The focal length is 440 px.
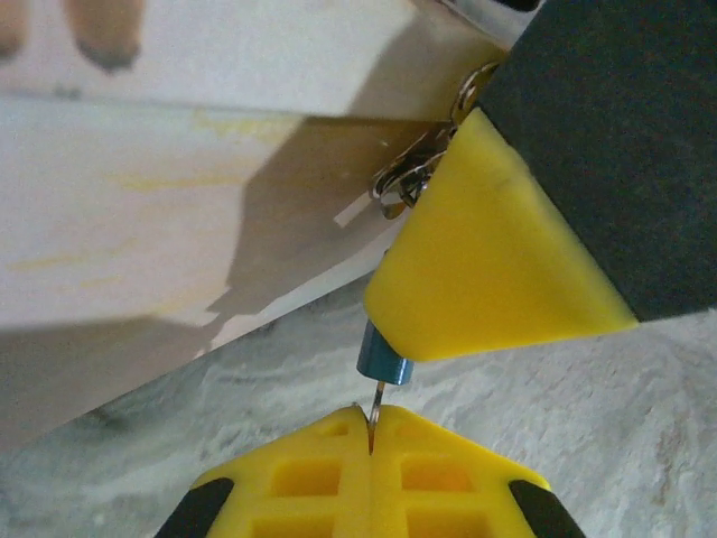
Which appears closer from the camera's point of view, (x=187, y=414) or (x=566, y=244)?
(x=566, y=244)

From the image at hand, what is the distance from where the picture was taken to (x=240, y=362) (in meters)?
0.142

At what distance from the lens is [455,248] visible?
6.6 centimetres

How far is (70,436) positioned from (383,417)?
8.2 centimetres

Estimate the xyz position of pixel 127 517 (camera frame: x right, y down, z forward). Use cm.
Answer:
(-5.8, 6.0, 10.6)

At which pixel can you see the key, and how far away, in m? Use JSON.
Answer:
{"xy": [387, 361], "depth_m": 0.087}

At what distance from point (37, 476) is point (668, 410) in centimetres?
30.7

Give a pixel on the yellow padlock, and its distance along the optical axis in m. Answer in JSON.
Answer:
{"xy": [482, 269], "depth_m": 0.064}

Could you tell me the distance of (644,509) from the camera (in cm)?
20.3

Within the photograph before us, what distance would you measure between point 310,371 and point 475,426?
7.4 centimetres

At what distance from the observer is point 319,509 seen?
0.191 feet

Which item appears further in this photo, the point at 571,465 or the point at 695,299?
the point at 571,465

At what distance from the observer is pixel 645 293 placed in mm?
52

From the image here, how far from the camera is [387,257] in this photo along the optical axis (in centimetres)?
7.6

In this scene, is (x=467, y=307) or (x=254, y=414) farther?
(x=254, y=414)

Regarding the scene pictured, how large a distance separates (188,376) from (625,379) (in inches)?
9.58

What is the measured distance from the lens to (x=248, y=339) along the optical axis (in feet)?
0.484

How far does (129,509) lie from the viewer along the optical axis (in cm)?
10.7

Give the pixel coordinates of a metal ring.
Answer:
(408,179)

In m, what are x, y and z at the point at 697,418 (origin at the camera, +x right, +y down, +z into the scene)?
(0.210, 0.094, 0.274)
